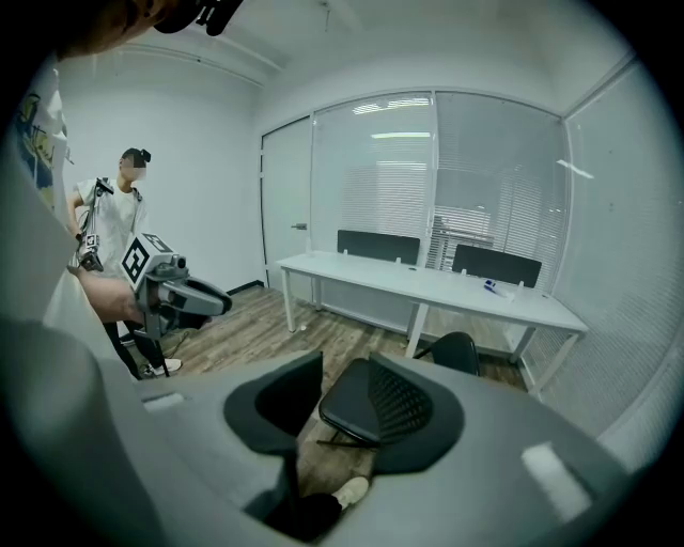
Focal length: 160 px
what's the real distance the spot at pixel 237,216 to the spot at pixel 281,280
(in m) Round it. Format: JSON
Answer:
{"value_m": 1.1}
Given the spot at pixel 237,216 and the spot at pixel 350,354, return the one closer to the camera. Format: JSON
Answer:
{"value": "spot at pixel 350,354"}
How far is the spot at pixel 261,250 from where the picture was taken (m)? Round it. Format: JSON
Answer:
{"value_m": 2.3}
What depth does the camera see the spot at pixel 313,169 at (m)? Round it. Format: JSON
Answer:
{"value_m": 1.5}
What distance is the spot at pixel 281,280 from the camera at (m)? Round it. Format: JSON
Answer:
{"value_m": 2.3}
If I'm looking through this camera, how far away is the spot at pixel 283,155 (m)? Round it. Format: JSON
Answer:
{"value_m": 1.7}
